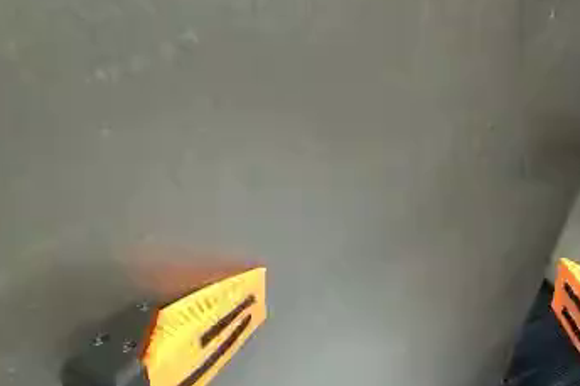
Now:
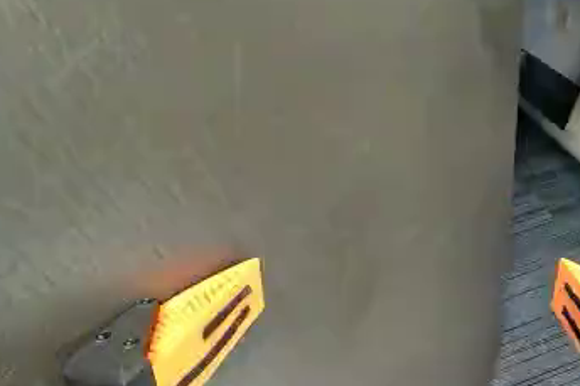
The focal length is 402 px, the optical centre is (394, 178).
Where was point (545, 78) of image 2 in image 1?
hidden
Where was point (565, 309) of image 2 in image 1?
on the gripper
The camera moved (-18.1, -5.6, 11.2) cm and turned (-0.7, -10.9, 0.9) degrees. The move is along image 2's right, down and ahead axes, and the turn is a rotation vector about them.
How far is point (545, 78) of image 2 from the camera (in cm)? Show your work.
In image 1: hidden, so can't triangulate
Depth by eye ≈ 191.7 cm
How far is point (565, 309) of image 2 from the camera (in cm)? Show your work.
In image 1: it moves with the camera, so can't triangulate
Depth by eye ≈ 17.0 cm
